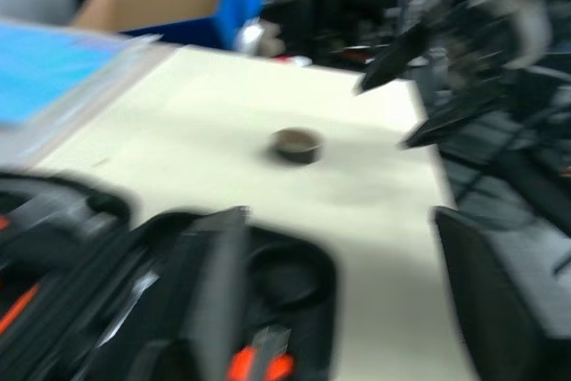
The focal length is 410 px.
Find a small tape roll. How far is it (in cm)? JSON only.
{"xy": [298, 145], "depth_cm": 43.0}
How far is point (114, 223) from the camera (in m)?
0.276
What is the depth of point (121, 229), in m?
0.271
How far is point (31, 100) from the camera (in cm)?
42.7
